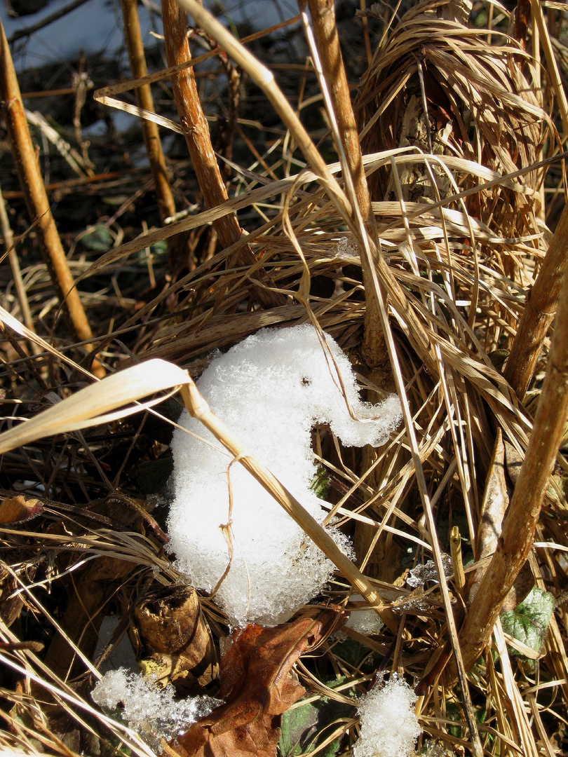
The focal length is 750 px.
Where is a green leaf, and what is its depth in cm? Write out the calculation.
Location: (530, 618)
Opposite edges: (517, 640), (545, 591)
Apparent size = sqrt((545 - 517)**2 + (640 - 591)**2) = 56 px
Actual size ~ 2.6 cm
Depth = focal length * actual size / apparent size = 750 * 2.6 / 56 = 34.8 cm
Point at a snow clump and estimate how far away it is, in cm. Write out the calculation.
Location: (278, 440)
Opposite edges: (231, 622), (306, 324)
Apparent size = sqrt((306 - 231)**2 + (622 - 324)**2) = 307 px
Actual size ~ 14.1 cm
Depth = focal length * actual size / apparent size = 750 * 14.1 / 307 = 34.4 cm
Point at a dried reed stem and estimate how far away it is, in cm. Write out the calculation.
Location: (286, 502)
Opposite edges: (181, 386), (397, 631)
Apparent size = sqrt((397 - 181)**2 + (631 - 386)**2) = 327 px
Actual size ~ 12.3 cm
Depth = focal length * actual size / apparent size = 750 * 12.3 / 327 = 28.2 cm
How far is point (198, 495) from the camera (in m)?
0.336
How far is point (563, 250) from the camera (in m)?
0.306
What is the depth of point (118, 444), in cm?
40.1
